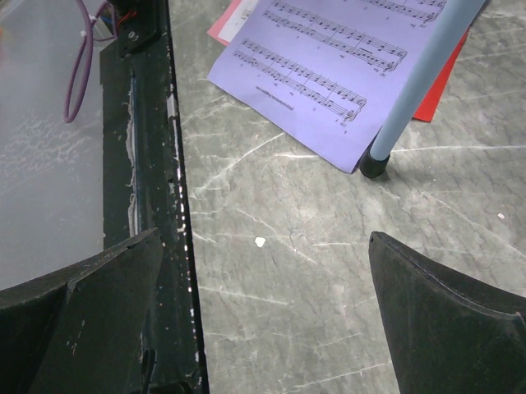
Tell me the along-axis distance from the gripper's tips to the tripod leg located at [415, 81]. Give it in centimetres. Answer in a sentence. The approach depth from the fingertips to the tripod leg located at [415, 81] is about 8.3 cm.
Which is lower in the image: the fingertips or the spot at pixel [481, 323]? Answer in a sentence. The spot at pixel [481, 323] is lower in the image.
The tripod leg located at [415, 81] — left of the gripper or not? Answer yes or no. no
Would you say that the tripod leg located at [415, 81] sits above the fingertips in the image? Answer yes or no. Yes.
